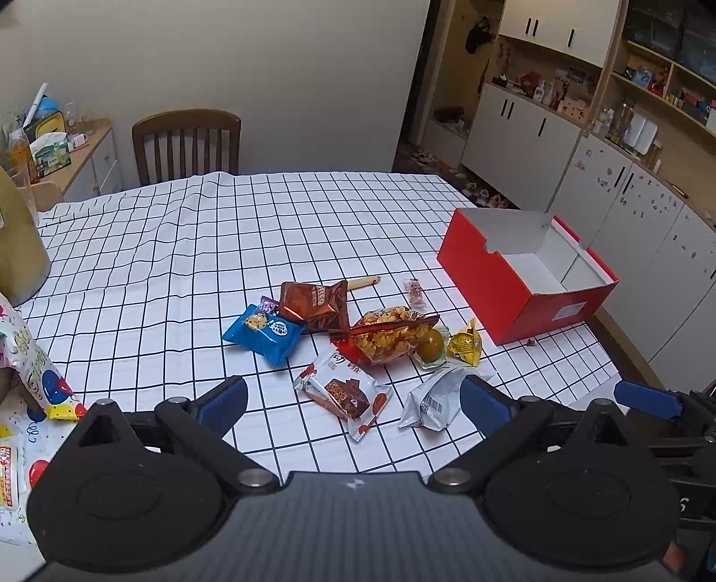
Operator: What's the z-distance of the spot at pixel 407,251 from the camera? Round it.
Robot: The camera is 23in from the spot at pixel 407,251.
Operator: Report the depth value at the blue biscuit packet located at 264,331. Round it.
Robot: Approximately 14in.
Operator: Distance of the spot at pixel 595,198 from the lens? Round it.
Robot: Depth: 61in.
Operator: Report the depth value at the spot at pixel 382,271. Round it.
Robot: Depth: 21in.
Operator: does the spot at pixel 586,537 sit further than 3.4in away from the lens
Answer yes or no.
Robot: no
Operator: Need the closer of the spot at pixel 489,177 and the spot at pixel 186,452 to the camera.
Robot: The spot at pixel 186,452 is closer to the camera.
